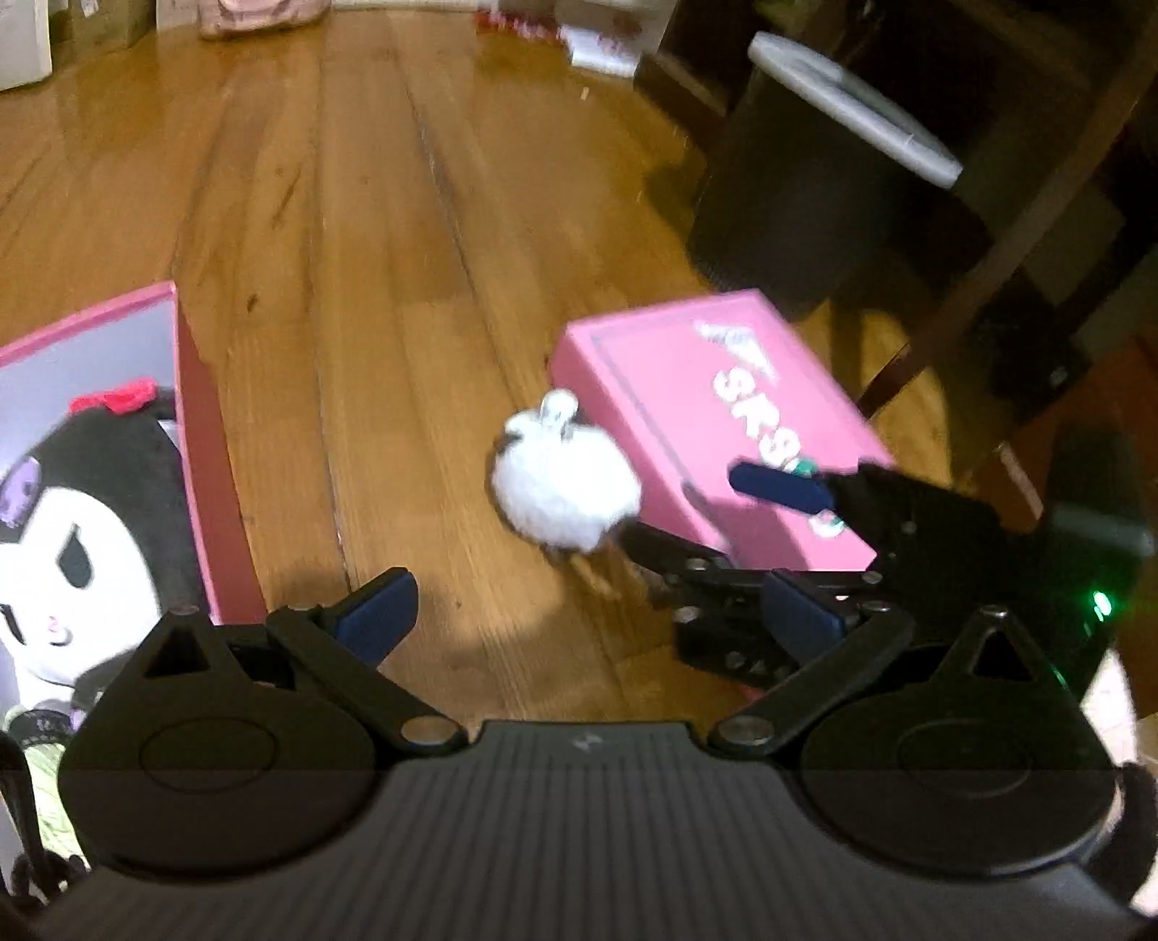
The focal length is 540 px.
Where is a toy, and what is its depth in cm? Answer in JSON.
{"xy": [565, 489], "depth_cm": 27.5}
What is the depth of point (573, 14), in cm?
97.9
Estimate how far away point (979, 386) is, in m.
0.60
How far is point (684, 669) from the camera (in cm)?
30.0
